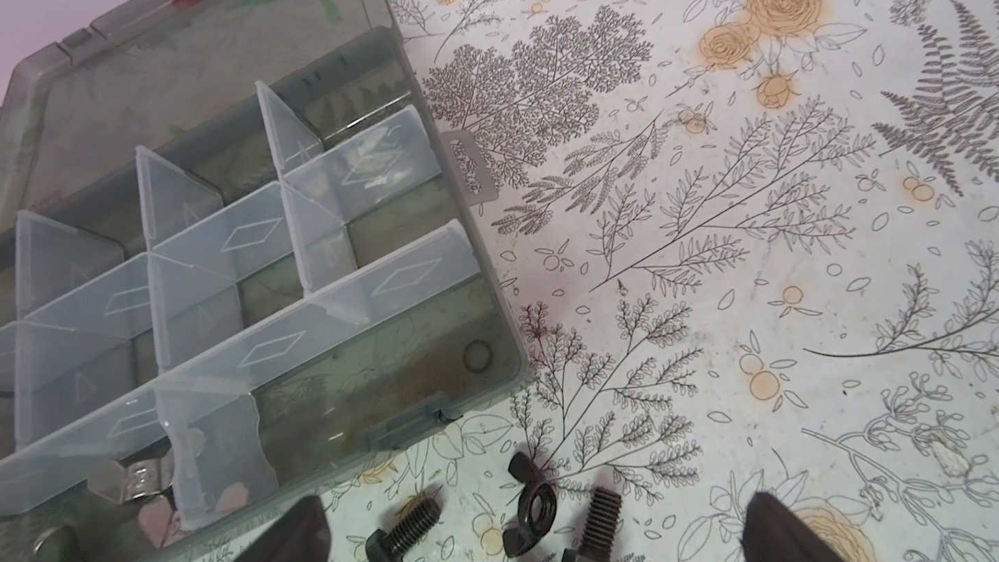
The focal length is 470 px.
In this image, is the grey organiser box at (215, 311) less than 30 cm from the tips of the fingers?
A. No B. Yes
B
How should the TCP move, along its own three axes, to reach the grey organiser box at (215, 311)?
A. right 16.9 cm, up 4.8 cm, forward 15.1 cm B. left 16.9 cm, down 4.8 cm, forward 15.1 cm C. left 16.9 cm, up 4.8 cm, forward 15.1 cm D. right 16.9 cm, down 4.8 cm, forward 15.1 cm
B
